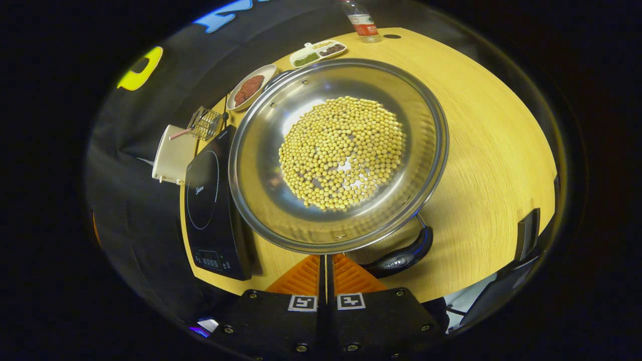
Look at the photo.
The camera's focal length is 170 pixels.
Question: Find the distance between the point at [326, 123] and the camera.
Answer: about 8.2 inches

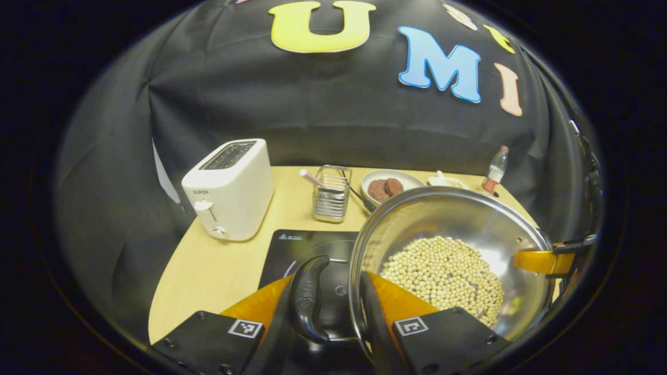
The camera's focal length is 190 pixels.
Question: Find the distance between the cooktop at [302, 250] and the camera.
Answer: about 11.8 inches

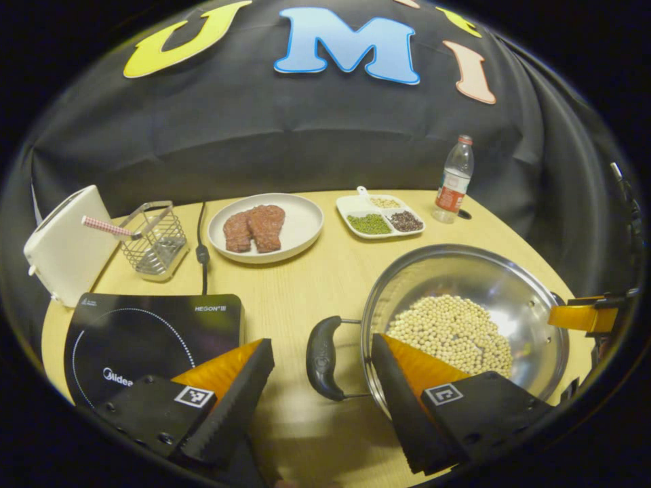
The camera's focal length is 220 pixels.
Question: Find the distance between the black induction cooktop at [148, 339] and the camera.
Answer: about 6.0 inches

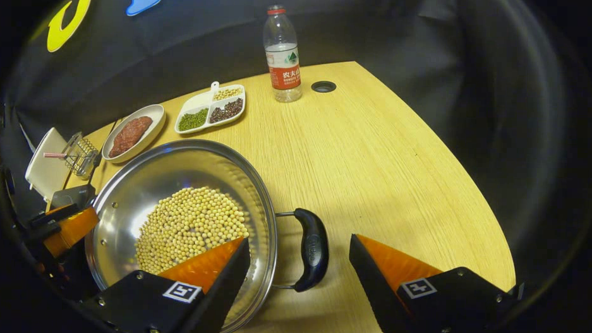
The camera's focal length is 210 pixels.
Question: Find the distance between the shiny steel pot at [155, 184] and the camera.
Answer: about 9.1 inches

